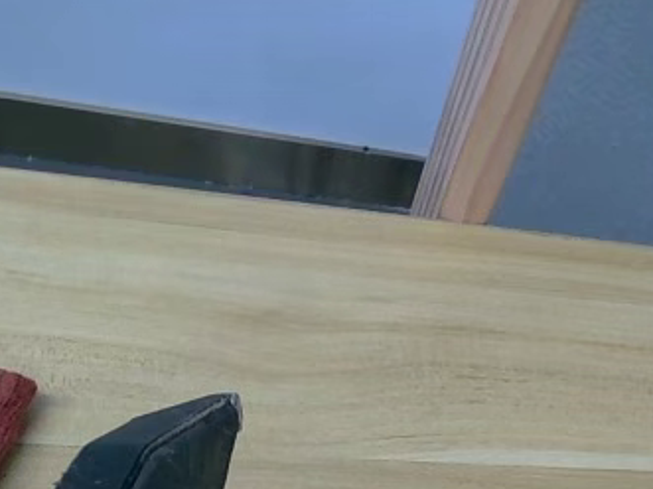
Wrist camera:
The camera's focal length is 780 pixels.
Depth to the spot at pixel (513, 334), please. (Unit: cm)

About 22.8 centimetres.

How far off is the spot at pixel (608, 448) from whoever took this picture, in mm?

About 200 millimetres.

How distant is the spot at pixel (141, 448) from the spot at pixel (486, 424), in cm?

About 14.1 centimetres.

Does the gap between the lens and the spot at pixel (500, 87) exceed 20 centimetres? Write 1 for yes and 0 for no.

1

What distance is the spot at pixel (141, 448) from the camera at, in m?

About 0.079 metres.

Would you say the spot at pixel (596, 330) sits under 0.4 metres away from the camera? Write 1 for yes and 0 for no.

1

